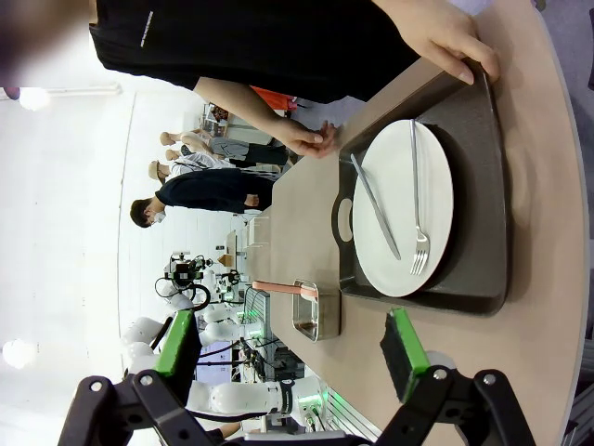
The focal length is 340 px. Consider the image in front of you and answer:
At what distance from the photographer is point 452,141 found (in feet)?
1.287

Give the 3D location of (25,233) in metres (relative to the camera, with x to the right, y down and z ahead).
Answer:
(-3.831, 0.063, 3.625)

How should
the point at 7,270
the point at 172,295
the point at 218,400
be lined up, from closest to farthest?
the point at 218,400, the point at 172,295, the point at 7,270

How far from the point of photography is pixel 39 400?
11.541ft

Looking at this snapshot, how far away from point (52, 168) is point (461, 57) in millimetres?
5051

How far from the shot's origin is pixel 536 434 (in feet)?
0.752

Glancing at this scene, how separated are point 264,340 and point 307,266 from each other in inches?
57.98

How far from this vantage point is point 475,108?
1.141 feet

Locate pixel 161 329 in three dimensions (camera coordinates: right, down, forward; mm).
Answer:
(-544, 397, 1222)

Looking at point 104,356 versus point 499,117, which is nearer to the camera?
point 499,117

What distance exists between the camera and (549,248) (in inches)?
10.08

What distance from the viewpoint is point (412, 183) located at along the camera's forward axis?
454 millimetres

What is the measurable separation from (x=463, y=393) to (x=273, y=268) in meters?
1.222

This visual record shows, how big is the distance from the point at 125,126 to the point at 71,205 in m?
1.331

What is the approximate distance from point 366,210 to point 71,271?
4.644 m

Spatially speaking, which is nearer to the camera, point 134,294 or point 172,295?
point 172,295

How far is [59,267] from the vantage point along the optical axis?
3.807 metres

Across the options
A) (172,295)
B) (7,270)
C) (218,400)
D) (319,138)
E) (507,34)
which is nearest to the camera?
(507,34)

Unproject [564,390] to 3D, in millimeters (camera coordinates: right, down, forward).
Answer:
(246, 149, 213)

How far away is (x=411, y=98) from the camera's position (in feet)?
1.400

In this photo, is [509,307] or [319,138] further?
[319,138]

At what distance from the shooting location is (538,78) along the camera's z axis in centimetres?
25.5

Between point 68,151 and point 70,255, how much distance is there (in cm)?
143.6
